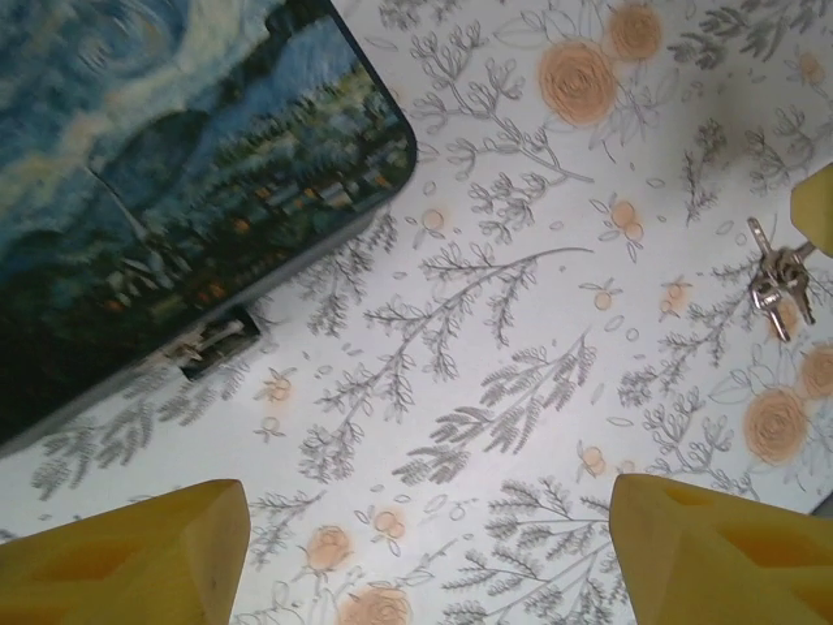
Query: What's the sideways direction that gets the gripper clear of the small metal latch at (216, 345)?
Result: Right.
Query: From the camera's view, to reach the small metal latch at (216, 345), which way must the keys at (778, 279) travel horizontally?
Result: Left.
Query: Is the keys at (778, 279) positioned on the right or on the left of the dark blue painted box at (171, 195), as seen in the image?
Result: Right.
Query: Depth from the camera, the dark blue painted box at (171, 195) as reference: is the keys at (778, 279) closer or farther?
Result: Farther.
